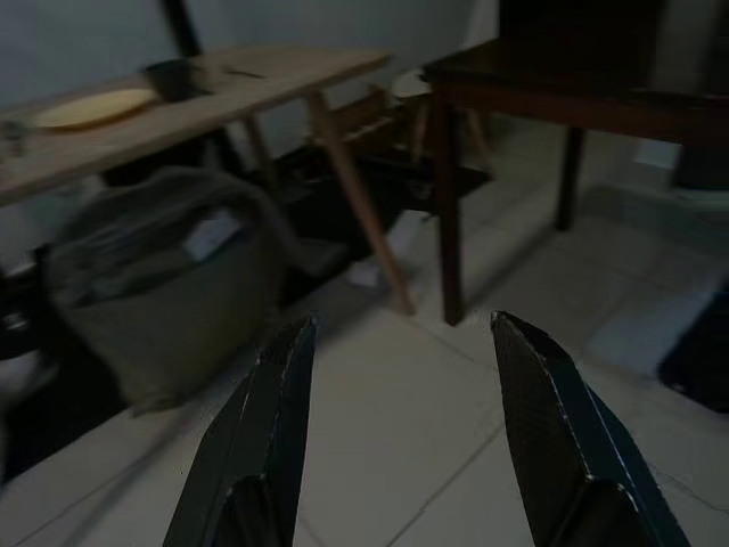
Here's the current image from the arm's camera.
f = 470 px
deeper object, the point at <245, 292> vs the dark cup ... The point at <245, 292>.
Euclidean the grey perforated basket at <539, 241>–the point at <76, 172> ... No grey perforated basket in view.
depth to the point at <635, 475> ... 68 millimetres.
